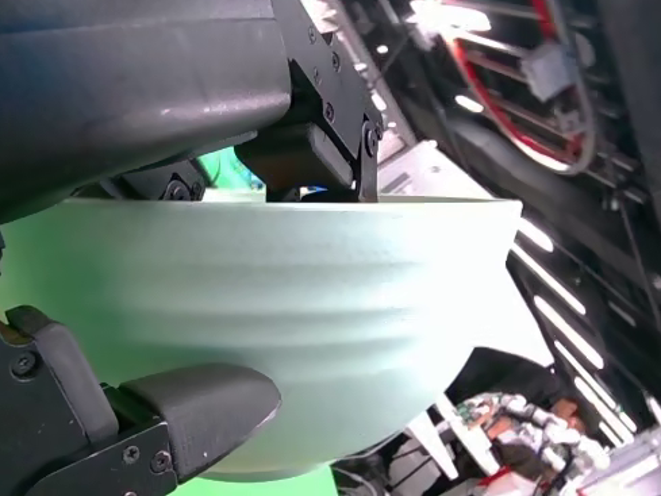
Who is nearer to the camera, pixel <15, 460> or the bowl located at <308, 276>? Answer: Pixel <15, 460>.
